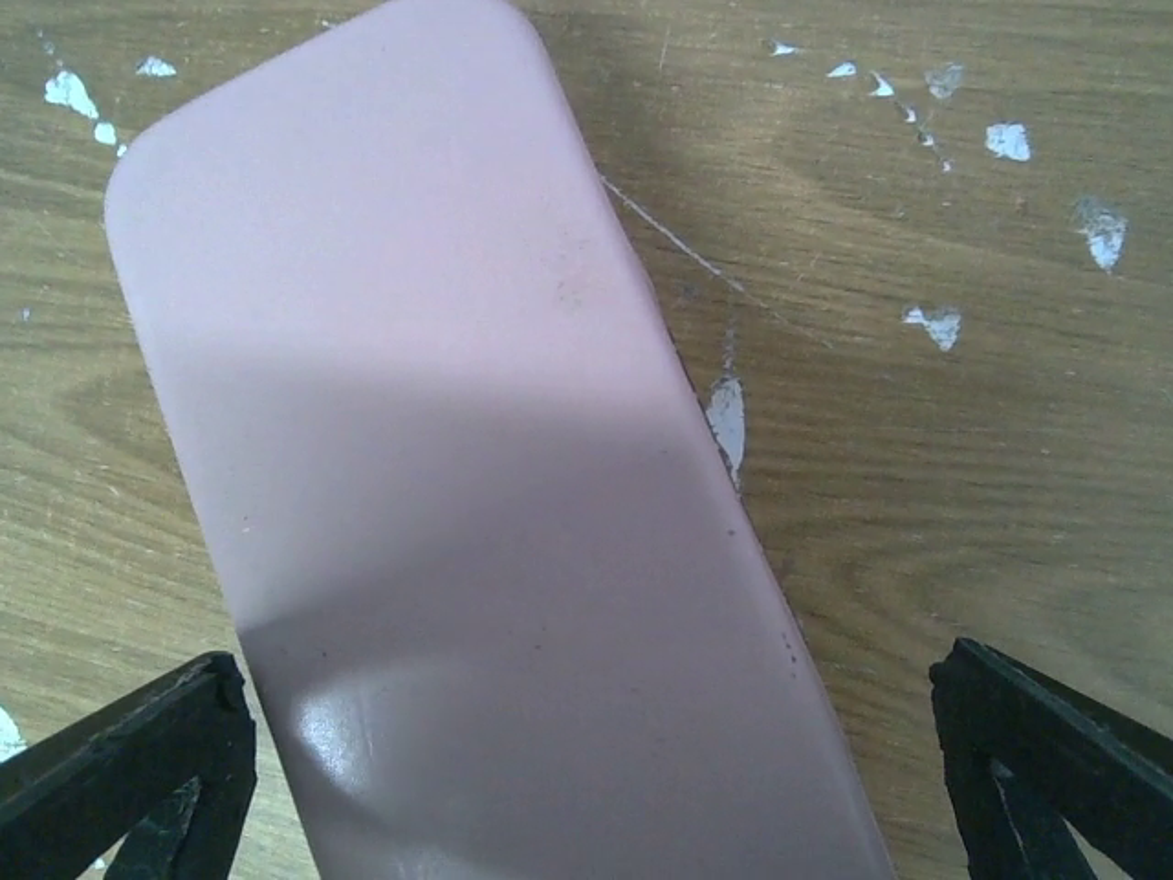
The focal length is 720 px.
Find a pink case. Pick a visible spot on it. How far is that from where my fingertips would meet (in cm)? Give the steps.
Where the fingertips would meet: at (593, 689), depth ≈ 9.6 cm
Pink case: at (526, 659), depth ≈ 8.7 cm
Ahead = object depth - fingertip depth = 8.7 - 9.6 = -0.9 cm
Right of the fingertips ≈ -0.8 cm
Down from the fingertips ≈ -0.7 cm
Total distance = sqrt(ahead^2 + right^2 + down^2) = sqrt((-0.9)^2 + (-0.8)^2 + (-0.7)^2) = 1.4 cm
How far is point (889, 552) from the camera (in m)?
0.112
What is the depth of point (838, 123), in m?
0.116
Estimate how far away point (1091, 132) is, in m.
0.110
